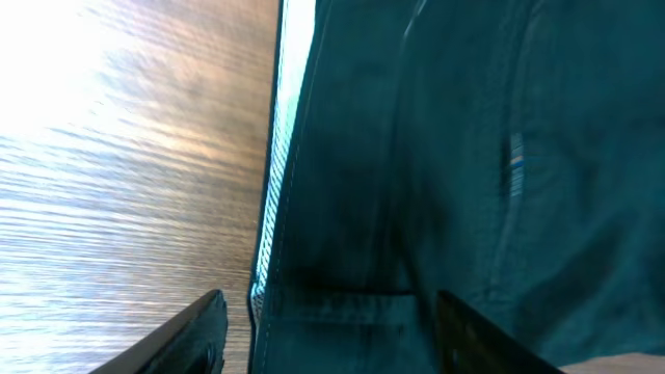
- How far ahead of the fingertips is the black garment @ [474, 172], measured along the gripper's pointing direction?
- 85 millimeters
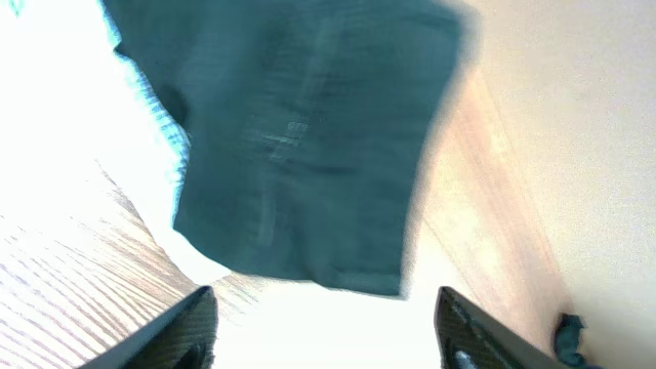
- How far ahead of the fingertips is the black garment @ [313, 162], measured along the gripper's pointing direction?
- 95 millimeters
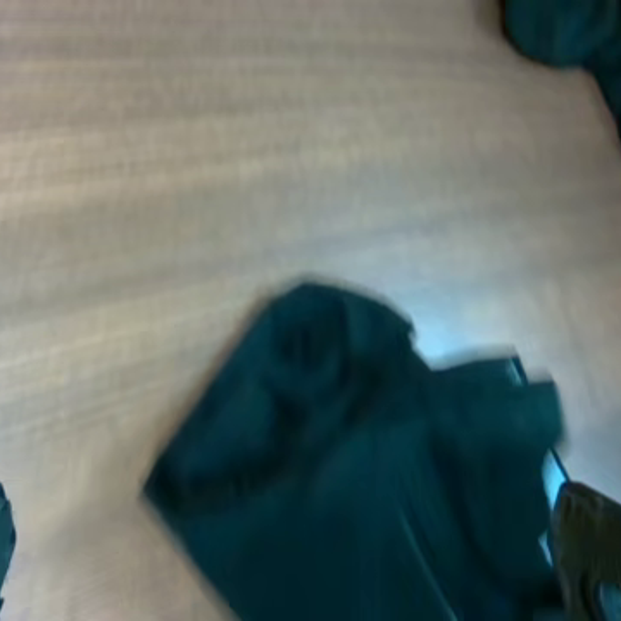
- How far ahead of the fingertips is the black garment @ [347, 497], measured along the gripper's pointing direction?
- 140 millimeters
